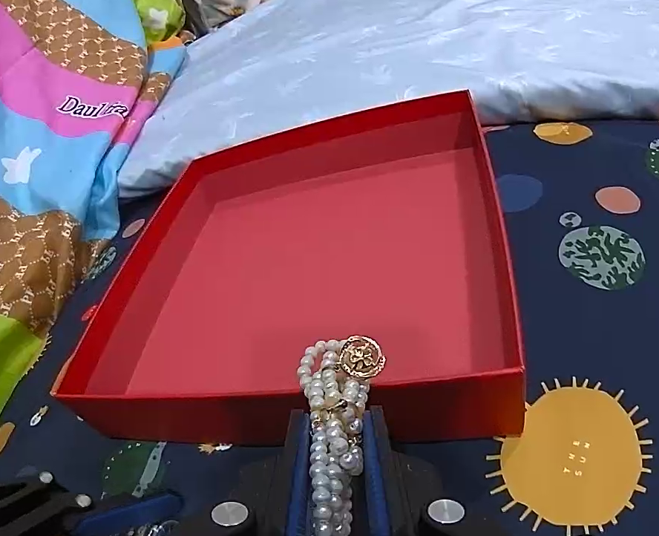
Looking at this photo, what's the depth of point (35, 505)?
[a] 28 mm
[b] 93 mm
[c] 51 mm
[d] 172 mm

d

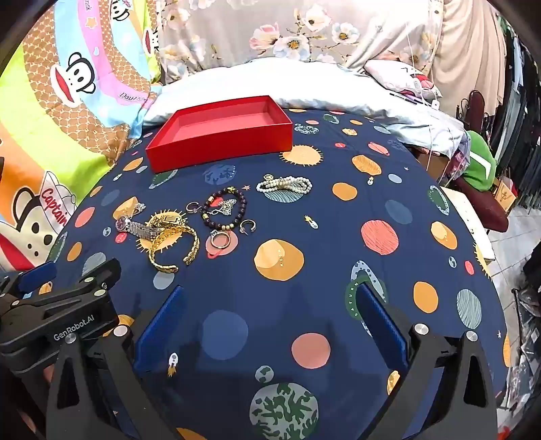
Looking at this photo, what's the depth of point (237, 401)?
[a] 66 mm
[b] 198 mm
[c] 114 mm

c

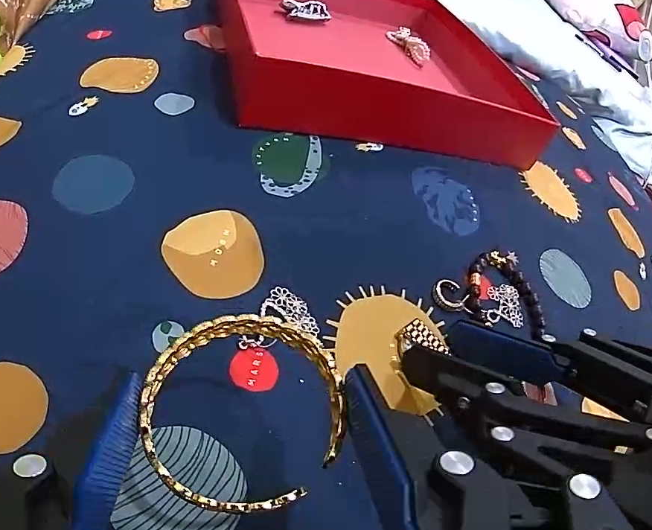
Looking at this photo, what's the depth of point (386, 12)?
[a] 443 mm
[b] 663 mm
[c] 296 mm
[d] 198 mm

a

